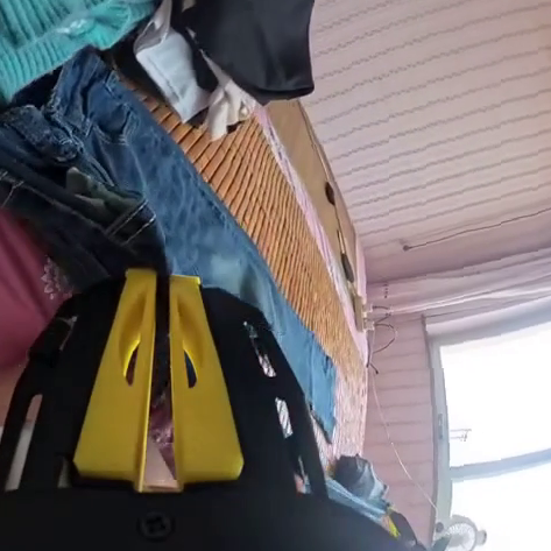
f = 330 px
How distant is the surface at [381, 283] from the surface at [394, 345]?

approximately 0.63 meters

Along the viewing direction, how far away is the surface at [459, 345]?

approximately 3.11 meters

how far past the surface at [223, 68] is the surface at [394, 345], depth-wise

approximately 2.65 meters

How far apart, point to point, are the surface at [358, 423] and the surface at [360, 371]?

approximately 0.34 meters

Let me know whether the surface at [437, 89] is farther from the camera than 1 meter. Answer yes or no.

yes

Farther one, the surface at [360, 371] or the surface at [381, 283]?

the surface at [381, 283]

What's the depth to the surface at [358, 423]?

approximately 1.82 meters

